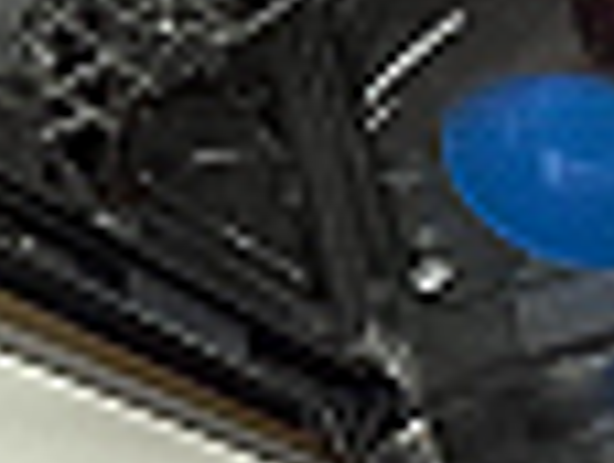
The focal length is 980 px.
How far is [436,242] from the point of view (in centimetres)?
75.7

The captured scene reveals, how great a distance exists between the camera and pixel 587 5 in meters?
0.73

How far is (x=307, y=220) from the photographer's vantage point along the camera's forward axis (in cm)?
75.4

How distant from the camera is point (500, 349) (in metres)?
0.71

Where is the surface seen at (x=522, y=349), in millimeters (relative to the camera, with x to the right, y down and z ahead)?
(139, 77, 697)

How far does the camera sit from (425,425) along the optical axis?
65.4cm

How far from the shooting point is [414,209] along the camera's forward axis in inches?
30.56

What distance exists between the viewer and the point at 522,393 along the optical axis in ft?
2.11

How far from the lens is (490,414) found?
64.5cm

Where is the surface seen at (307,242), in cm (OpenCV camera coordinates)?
(-0.2, 0.7, 75.4)

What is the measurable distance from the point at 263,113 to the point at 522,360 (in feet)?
0.90

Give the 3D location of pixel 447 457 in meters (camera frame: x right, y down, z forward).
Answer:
(0.081, 0.136, 0.635)

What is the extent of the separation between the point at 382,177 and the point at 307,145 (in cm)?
6.5

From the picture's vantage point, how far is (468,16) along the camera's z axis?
0.80 meters

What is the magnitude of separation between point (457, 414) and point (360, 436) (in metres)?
0.06
